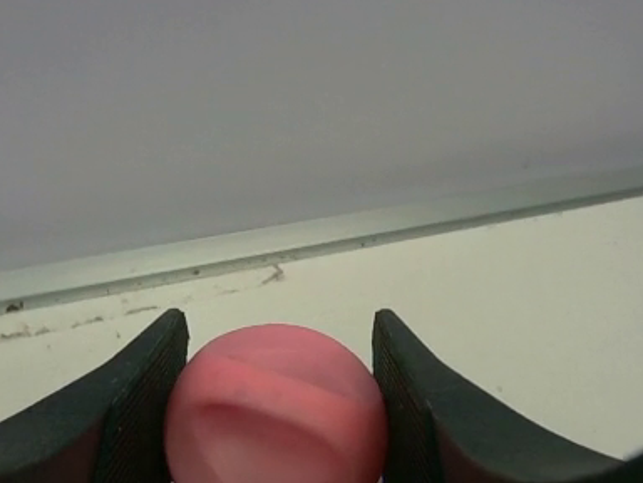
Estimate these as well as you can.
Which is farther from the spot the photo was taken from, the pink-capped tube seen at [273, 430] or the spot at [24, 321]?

the spot at [24, 321]

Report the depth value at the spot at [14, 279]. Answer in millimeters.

~396 mm

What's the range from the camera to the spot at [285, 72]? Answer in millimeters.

~349 mm

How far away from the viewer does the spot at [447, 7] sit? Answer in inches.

~13.8 in

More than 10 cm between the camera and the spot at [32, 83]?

yes

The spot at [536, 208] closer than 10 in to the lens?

no

